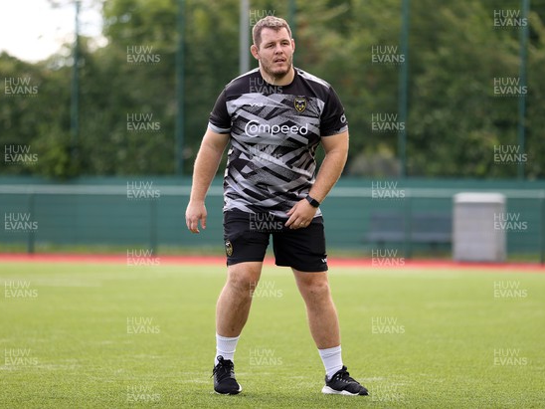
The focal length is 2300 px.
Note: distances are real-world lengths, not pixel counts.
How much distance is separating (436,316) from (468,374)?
815cm

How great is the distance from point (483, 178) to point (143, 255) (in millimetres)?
8225

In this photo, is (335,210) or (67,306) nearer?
(67,306)

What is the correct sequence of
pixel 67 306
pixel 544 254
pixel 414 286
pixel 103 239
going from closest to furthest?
pixel 67 306 < pixel 414 286 < pixel 544 254 < pixel 103 239

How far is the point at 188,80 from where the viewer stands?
2151 inches

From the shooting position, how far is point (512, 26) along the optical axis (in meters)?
51.4

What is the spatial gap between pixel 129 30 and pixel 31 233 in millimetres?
9729

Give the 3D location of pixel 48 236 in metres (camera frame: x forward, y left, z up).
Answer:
(50.72, 4.94, -0.70)

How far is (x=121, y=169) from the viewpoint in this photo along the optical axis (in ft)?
179

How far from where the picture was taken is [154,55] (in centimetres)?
5478

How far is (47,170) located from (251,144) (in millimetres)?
40815

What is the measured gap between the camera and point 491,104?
5106 centimetres

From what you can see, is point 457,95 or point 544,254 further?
point 457,95

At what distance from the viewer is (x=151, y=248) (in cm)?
4766

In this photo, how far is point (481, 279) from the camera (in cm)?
3484

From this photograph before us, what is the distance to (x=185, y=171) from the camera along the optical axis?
5441cm

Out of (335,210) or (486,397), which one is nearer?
(486,397)

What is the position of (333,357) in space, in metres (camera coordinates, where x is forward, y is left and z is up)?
(13.60, -0.36, -0.90)

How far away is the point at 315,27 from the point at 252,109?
40729 millimetres

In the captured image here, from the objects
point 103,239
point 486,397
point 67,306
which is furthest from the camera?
point 103,239

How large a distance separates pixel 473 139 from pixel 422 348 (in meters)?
32.9

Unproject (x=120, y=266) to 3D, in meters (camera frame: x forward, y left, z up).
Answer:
(40.84, 2.69, -1.09)

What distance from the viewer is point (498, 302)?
87.7 feet
